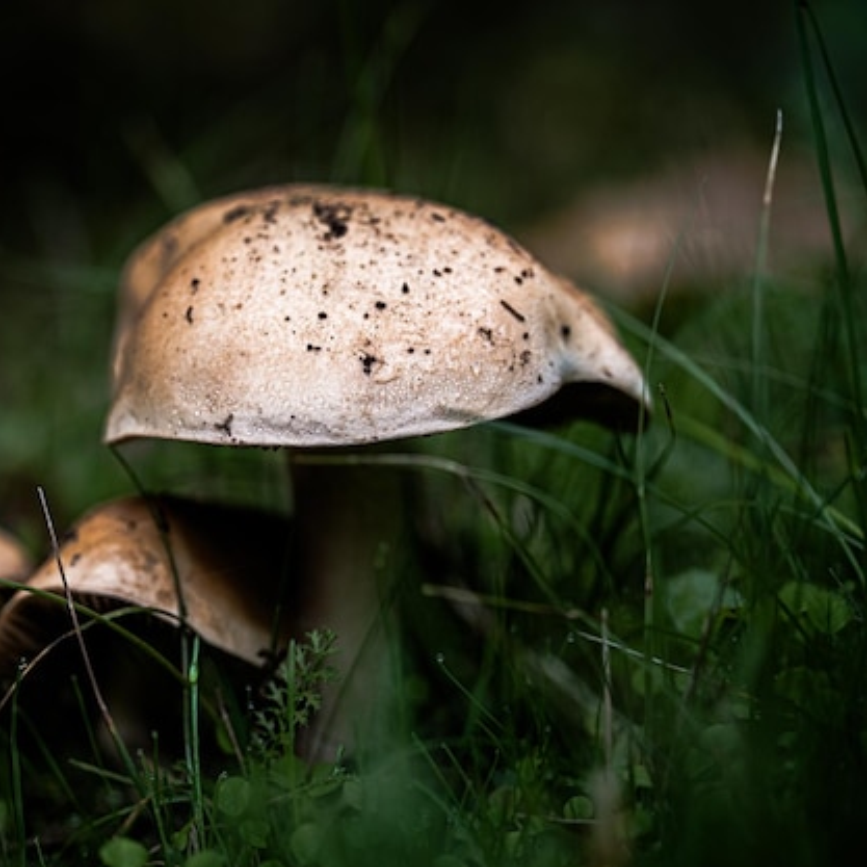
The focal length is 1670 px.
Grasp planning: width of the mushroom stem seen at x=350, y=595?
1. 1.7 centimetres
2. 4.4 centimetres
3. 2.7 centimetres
1

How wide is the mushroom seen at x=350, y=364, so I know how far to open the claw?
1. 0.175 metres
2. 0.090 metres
2

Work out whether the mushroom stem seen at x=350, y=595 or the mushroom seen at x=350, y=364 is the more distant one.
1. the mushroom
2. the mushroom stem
2

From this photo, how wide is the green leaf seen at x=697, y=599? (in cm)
1.2 centimetres.

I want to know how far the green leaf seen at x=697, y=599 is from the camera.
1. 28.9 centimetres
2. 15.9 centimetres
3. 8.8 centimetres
1

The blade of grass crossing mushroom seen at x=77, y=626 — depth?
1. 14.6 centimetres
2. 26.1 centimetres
2

